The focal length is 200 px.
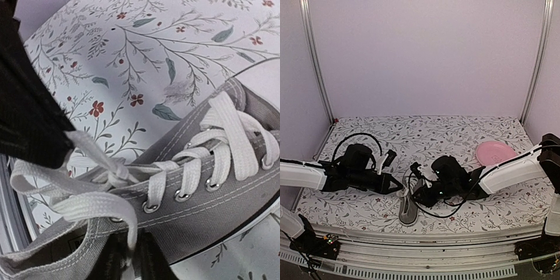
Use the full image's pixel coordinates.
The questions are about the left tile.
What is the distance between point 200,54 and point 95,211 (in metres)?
0.176

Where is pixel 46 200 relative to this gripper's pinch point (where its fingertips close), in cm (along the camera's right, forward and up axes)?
(-9.4, 9.5, -1.3)

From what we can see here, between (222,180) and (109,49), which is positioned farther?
(109,49)

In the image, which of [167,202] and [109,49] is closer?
[167,202]

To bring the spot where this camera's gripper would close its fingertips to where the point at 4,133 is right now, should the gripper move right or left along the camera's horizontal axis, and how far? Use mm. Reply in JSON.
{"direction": "left", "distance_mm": 51}

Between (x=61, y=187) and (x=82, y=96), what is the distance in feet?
0.534

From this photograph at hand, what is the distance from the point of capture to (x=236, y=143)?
85mm

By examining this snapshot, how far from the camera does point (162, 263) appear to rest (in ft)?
0.214

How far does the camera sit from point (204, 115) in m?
0.110

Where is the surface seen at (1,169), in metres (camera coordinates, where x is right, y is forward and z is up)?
(-0.207, 0.245, -0.045)

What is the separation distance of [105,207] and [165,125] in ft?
0.364

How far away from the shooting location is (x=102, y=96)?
0.209 metres

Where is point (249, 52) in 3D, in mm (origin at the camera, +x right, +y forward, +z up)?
(108, 161, 84)

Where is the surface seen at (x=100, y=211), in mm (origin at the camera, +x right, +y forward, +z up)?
(-15, 71, -27)

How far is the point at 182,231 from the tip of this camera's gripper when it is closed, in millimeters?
27

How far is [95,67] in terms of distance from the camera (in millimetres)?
233

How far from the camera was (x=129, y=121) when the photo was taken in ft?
0.604

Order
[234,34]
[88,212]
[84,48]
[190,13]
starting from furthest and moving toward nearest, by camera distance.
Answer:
1. [84,48]
2. [190,13]
3. [234,34]
4. [88,212]

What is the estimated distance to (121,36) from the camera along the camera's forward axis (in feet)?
0.780

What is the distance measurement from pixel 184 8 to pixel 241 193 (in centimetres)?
23.2

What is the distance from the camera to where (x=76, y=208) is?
0.240 ft

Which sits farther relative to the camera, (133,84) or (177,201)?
(133,84)

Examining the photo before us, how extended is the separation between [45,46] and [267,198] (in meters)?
0.397

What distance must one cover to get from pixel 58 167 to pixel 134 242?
48 millimetres

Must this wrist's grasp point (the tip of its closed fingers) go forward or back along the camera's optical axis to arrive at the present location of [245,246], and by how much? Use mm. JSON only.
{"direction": "forward", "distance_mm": 18}

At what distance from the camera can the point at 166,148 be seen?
0.371 ft

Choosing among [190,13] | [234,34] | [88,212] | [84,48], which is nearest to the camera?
[88,212]
